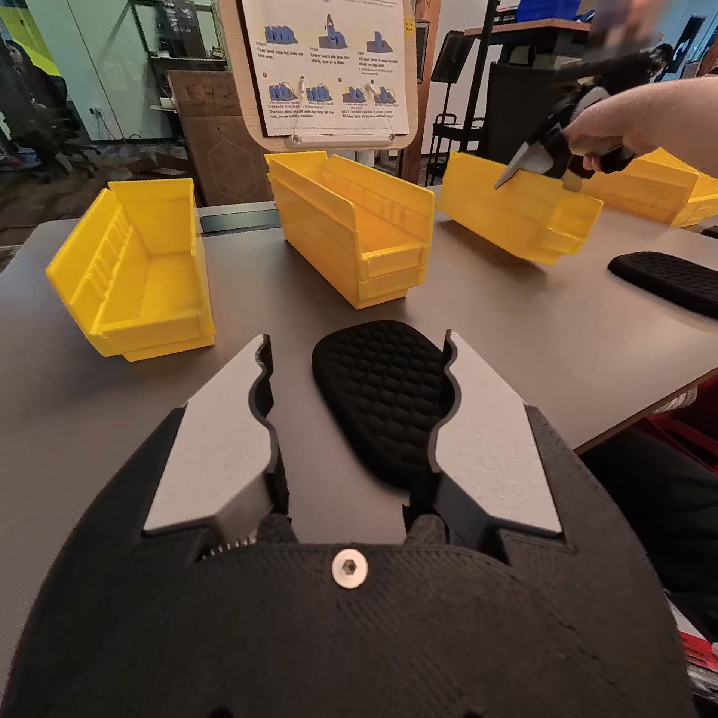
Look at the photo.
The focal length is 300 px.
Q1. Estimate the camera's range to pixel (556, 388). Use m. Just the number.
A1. 0.296

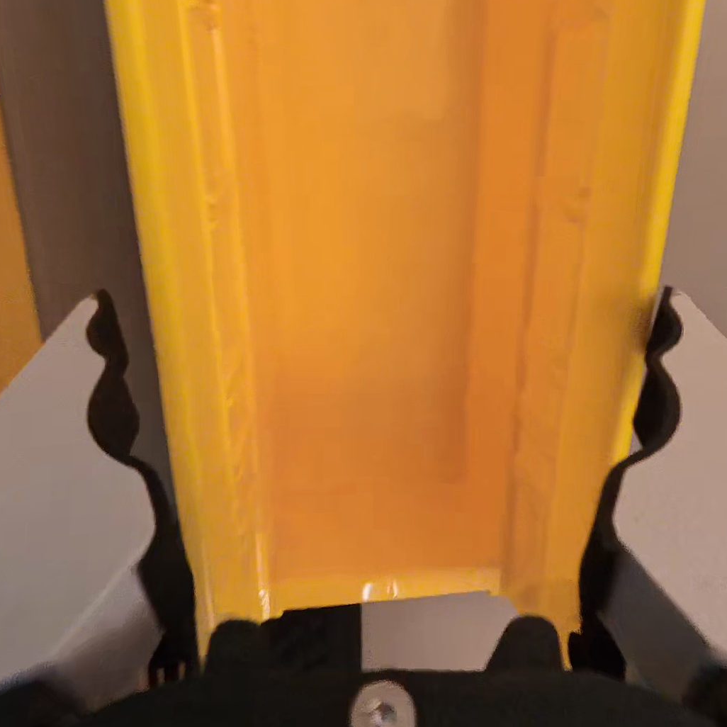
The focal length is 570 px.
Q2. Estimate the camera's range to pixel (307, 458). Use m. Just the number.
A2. 0.253

